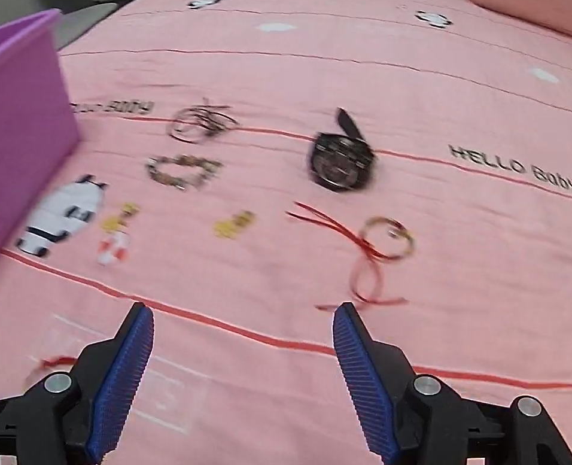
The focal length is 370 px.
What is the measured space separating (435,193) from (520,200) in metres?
0.108

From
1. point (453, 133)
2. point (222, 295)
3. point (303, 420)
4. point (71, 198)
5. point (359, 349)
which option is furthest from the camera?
point (453, 133)

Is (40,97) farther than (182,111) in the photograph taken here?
No

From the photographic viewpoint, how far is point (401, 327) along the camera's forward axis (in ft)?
0.847

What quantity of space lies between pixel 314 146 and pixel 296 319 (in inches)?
6.93

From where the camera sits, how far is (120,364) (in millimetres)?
83

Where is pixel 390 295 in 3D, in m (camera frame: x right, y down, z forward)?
(0.082, 0.049, 0.277)

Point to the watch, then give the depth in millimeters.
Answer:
[340, 160], 349 millimeters

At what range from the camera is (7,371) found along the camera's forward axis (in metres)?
0.229

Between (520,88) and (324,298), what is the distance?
21.91 inches

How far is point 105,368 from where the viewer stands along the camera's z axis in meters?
0.080

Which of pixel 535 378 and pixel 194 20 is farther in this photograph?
pixel 194 20

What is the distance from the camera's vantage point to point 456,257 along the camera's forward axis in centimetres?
30.1

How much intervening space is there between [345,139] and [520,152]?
25.7cm

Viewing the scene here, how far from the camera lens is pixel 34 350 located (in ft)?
0.800

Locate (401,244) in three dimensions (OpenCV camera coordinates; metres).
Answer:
(0.101, 0.011, 0.311)

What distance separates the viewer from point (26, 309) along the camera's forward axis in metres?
0.268

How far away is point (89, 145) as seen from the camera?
425mm
